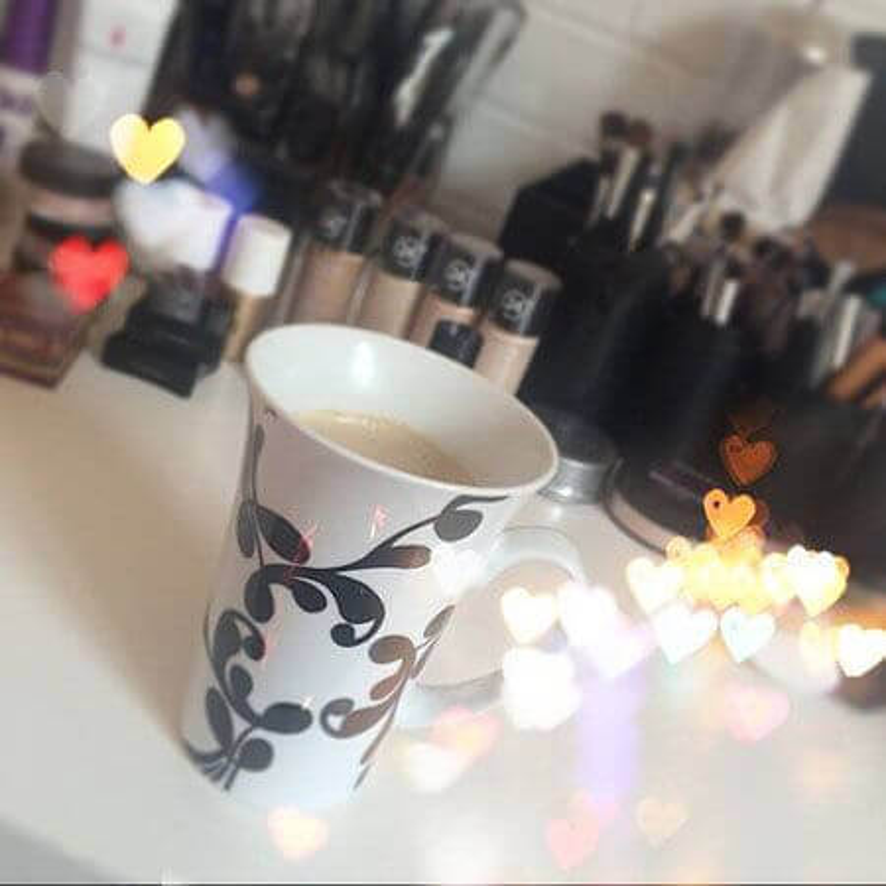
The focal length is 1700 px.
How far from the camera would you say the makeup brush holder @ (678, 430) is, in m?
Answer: That's 0.761 m.
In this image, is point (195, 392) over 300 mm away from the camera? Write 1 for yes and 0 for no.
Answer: 1
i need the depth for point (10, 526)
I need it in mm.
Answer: It's about 607 mm away.
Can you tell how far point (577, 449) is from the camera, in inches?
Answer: Maybe 29.7 in.
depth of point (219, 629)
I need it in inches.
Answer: The depth is 20.9 in.
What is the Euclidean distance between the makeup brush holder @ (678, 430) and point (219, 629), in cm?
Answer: approx 29.6 cm
